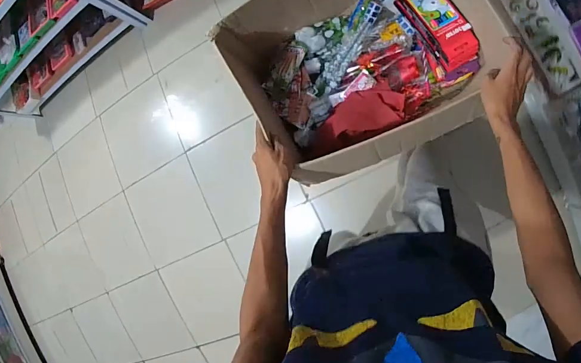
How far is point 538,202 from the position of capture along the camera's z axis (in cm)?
38.6

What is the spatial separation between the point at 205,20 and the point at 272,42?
0.835 metres

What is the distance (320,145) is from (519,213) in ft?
1.342

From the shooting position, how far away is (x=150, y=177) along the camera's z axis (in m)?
1.586

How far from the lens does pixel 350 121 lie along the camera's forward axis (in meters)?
0.735

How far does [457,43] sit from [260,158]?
464 mm

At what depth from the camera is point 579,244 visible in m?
1.117

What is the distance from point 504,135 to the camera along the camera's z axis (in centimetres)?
46.4

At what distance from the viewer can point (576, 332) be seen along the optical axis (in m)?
0.236

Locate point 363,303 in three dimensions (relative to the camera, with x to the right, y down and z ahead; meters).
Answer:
(0.077, 0.135, 0.387)

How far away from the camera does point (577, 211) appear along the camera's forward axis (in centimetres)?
108.6

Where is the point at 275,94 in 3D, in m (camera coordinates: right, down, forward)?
(-0.038, -0.202, 0.846)

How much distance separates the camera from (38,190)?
1740mm

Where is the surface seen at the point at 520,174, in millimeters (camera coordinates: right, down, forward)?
(304, -6, 422)

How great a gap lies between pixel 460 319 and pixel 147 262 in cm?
156.0

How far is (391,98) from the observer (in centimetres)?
74.2
